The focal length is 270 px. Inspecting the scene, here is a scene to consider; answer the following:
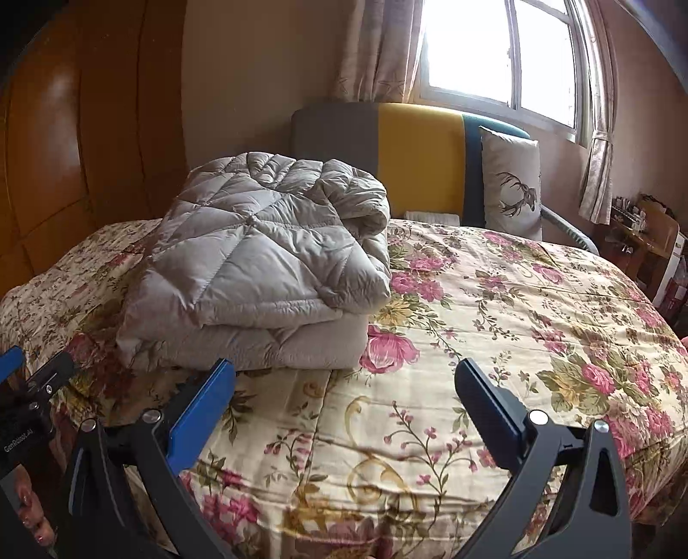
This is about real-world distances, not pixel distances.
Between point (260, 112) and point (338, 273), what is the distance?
145.3cm

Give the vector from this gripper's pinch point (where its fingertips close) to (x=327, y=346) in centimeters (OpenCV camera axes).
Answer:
(-1.5, 1.0, 7.9)

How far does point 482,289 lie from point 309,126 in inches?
41.53

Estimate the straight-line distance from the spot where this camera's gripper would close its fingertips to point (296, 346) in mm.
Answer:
81

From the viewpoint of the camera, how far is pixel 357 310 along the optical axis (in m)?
0.195

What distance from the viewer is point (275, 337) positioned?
0.652ft

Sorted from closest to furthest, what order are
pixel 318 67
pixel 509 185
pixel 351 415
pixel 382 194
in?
pixel 351 415 → pixel 382 194 → pixel 509 185 → pixel 318 67

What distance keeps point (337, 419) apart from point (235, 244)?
0.157m

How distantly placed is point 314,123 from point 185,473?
48.76 inches

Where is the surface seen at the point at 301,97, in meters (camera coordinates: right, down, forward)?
(-0.232, -1.004, 1.121)

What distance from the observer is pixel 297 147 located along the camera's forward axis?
41.43 inches

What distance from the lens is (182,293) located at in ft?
0.542

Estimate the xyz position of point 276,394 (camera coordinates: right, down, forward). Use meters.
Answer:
(-0.055, 0.084, 0.193)

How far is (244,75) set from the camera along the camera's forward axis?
1.057m

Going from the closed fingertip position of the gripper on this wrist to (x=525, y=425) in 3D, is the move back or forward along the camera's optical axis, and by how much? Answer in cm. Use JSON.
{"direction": "back", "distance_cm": 6.9}

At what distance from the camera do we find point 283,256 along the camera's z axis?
0.194 metres

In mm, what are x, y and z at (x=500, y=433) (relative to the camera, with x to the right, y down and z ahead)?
(51, 48, 66)

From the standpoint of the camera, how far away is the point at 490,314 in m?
0.291

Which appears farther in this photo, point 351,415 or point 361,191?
point 361,191

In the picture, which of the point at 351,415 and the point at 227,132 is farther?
the point at 227,132

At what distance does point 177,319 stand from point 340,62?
53.45 inches

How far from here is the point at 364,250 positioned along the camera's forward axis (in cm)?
22.1

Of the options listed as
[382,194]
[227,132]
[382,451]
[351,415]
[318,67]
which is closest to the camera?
[382,451]

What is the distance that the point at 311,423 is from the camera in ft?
0.560

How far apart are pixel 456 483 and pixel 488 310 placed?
8.91 inches

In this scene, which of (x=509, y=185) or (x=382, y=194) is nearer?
(x=382, y=194)

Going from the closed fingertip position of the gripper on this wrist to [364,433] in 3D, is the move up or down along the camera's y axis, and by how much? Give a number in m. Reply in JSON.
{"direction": "down", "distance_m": 0.065}
